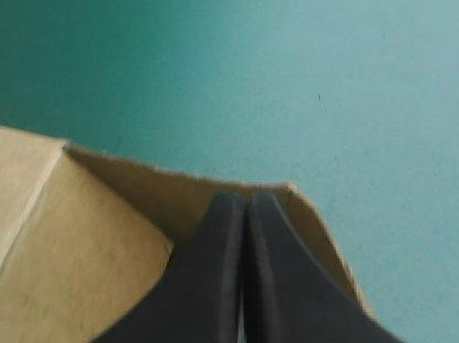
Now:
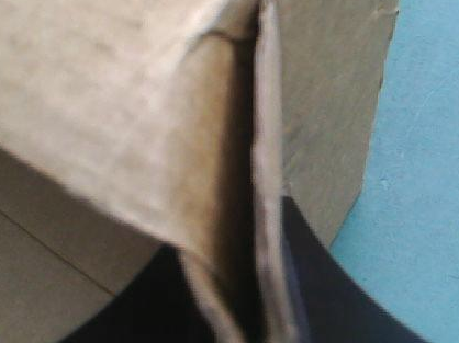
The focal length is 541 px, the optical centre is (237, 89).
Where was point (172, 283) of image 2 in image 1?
on the gripper
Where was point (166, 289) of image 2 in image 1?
on the gripper
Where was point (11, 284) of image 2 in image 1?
out of view
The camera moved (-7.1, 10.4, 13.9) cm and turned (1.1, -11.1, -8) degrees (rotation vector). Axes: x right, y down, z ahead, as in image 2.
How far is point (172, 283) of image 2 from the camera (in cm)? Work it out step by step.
Same point in image 1: it moves with the camera, so can't triangulate
Estimated depth ≈ 8.2 cm
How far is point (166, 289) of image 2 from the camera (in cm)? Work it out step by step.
Same point in image 1: it moves with the camera, so can't triangulate
Estimated depth ≈ 8.0 cm
